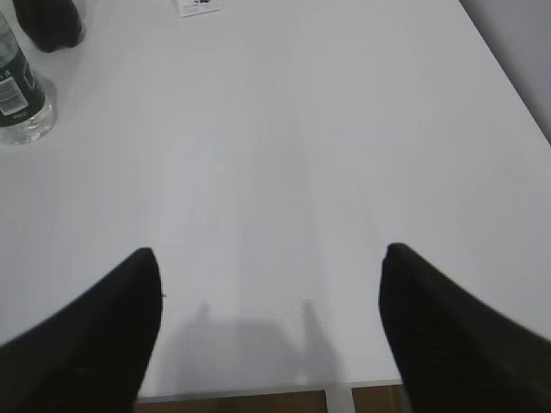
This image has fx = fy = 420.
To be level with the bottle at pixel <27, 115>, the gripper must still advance 24.6 centimeters.
